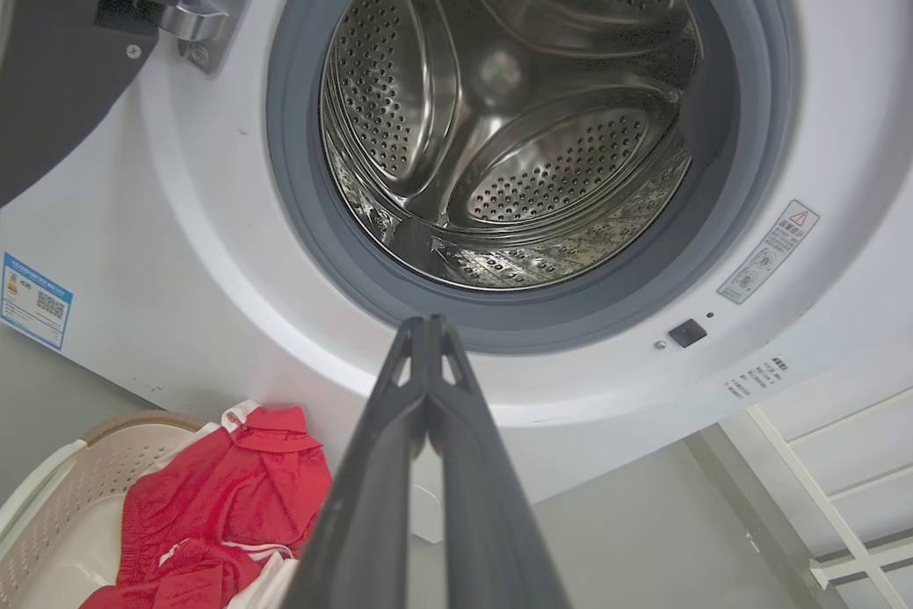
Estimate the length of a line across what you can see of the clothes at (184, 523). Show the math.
Real size: about 14.2 cm
Edges: (144, 476), (242, 589)
Size in the image = sqrt((242 - 144)^2 + (589 - 476)^2) = 150 px
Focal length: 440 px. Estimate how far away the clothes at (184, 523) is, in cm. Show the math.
Depth = focal length * real size / size in the image = 440 * 14.2 / 150 = 41.7 cm
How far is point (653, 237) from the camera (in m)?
0.366
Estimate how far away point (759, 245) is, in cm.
31.1
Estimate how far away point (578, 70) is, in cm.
59.4
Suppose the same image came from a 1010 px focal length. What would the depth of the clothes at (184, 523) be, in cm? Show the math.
Depth = focal length * real size / size in the image = 1010 * 14.2 / 150 = 95.6 cm
